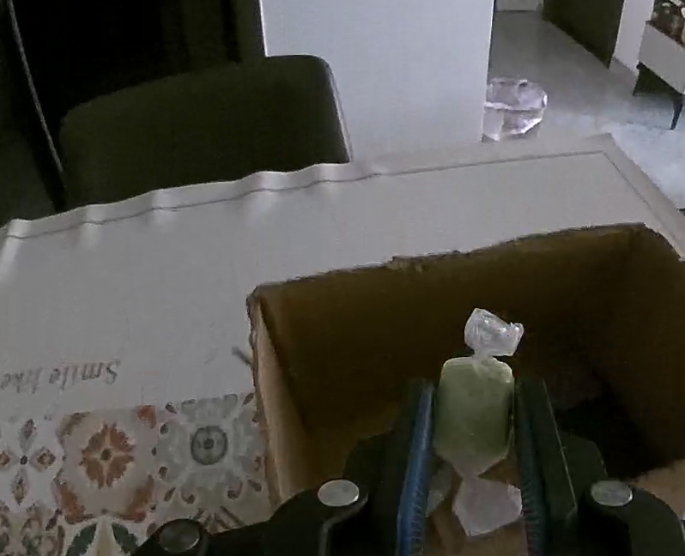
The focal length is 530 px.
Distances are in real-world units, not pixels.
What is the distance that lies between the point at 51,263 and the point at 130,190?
0.14 m

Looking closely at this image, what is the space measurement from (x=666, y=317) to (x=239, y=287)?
36.3 centimetres

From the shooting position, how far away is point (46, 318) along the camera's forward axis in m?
0.49

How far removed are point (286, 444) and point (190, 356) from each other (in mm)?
214

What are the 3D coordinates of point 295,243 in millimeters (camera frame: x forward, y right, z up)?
(527, -47, 34)

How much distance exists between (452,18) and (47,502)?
1.33m

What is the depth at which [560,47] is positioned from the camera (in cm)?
267.0

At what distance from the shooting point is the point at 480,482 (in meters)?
0.12

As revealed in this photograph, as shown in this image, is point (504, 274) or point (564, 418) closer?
point (504, 274)

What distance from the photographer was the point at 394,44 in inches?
50.26

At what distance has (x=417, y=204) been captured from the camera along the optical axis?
0.55 m

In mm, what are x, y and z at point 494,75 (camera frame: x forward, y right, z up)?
(2427, 729, 1022)

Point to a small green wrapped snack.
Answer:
[474,414]

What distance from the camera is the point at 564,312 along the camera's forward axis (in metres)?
0.32

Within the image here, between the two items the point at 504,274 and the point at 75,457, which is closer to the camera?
the point at 504,274

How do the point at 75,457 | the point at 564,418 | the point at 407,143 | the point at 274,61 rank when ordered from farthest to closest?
1. the point at 407,143
2. the point at 274,61
3. the point at 75,457
4. the point at 564,418

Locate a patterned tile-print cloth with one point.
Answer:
[7, 492]

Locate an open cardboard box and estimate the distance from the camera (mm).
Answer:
[325,414], 348 mm

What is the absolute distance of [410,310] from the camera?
0.29m

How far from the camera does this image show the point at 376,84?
1356 mm
